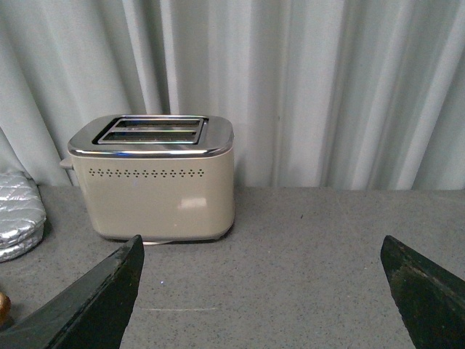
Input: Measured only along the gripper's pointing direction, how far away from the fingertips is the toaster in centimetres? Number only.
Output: 28.7
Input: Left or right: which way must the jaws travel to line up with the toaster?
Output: left
